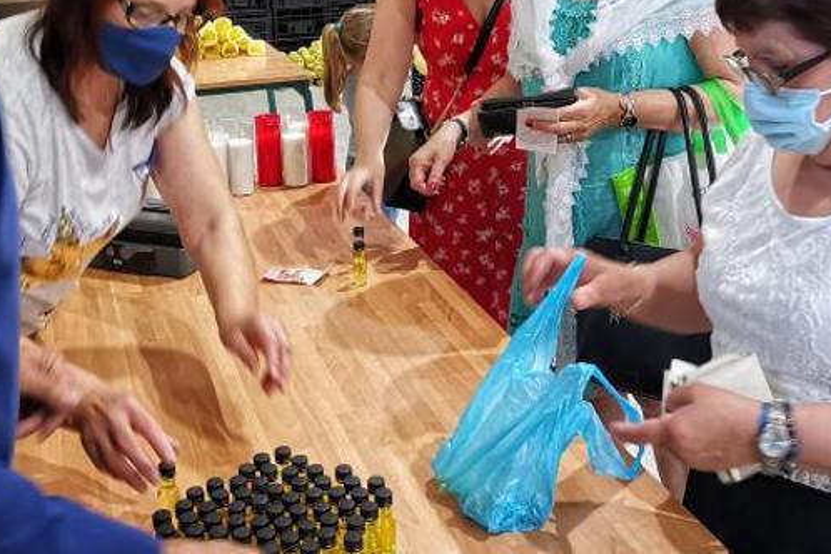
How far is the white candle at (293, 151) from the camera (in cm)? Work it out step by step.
Edges: (295, 123), (297, 187)
True size ≈ 16.2 cm
Apparent size = √((297 - 295)² + (187 - 123)²) = 64 px
Focal length ≈ 1120 px
Distance from the camera = focal length · true size / apparent size = 1120 · 16.2 / 64 = 283.5 cm
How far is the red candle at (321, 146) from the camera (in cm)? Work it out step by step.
Edges: (319, 109), (323, 183)
True size ≈ 19.0 cm
Apparent size = √((323 - 319)² + (183 - 109)²) = 74 px
Distance from the camera = focal length · true size / apparent size = 1120 · 19.0 / 74 = 287.6 cm
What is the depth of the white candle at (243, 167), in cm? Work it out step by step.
Edges: (239, 137), (242, 196)
True size ≈ 14.6 cm
Apparent size = √((242 - 239)² + (196 - 137)²) = 59 px
Distance from the camera = focal length · true size / apparent size = 1120 · 14.6 / 59 = 277.2 cm
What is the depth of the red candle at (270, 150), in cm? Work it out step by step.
Edges: (267, 112), (270, 188)
True size ≈ 19.0 cm
Apparent size = √((270 - 267)² + (188 - 112)²) = 76 px
Distance from the camera = focal length · true size / apparent size = 1120 · 19.0 / 76 = 280.0 cm
